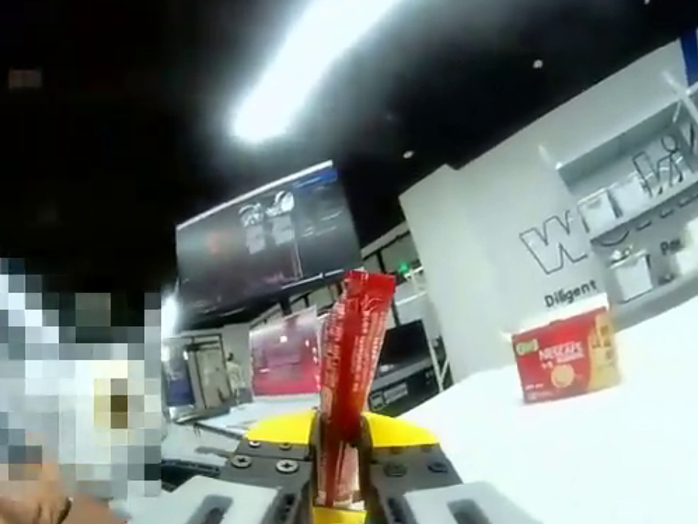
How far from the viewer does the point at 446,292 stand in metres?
2.85

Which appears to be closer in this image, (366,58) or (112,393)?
(112,393)

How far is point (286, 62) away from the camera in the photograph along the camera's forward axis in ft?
4.43

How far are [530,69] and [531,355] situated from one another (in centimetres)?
246.3

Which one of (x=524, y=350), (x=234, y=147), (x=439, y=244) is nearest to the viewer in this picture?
(x=524, y=350)

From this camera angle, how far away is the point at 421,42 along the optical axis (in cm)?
156.3

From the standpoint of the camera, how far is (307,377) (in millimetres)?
709

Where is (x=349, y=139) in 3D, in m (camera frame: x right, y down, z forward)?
(0.011, -1.049, 2.387)

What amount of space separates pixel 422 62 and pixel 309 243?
5.874 ft

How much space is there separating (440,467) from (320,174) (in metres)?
0.83

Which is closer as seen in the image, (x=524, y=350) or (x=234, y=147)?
(x=524, y=350)

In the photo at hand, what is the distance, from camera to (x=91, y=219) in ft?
6.95

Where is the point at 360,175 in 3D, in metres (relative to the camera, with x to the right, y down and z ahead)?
(0.123, -0.868, 2.905)

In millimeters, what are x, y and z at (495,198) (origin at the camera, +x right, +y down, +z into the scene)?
(1482, -655, 2703)

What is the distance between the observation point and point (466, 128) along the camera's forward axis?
8.060ft

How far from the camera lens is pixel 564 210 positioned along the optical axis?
216.8 cm

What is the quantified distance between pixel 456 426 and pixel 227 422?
0.53m

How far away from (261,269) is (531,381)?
2.471ft

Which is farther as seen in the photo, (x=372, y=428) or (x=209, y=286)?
(x=209, y=286)

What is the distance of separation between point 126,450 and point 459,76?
2542 mm

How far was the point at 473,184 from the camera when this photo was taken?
9.460ft

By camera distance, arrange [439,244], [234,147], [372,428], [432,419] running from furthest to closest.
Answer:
1. [439,244]
2. [234,147]
3. [432,419]
4. [372,428]

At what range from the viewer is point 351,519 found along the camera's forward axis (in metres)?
0.10
